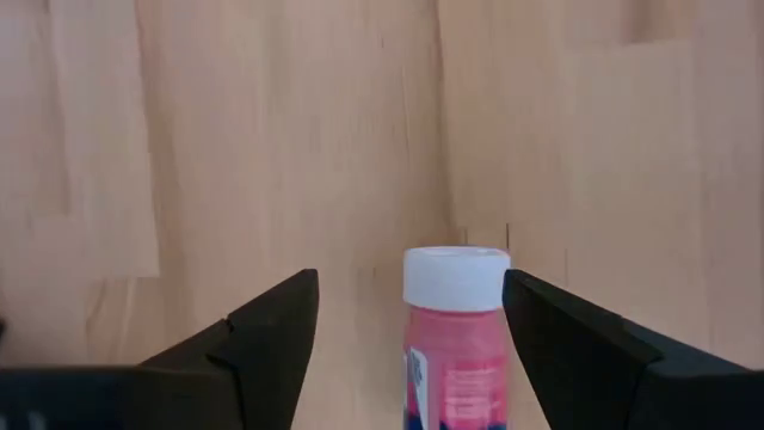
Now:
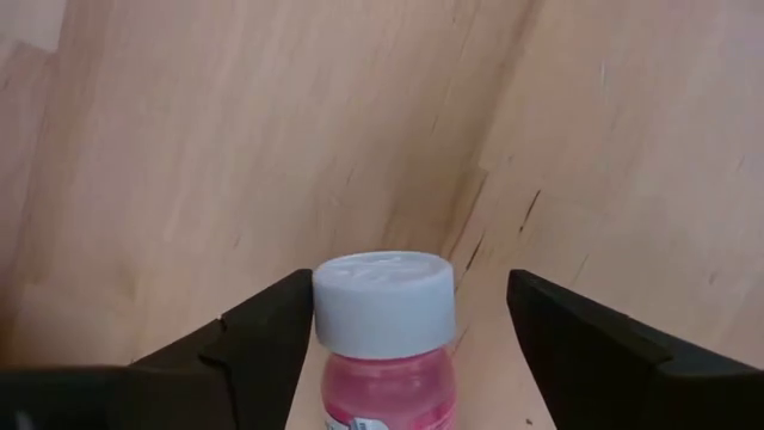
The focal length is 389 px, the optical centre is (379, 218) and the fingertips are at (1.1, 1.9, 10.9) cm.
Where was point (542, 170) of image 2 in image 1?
[503, 207]
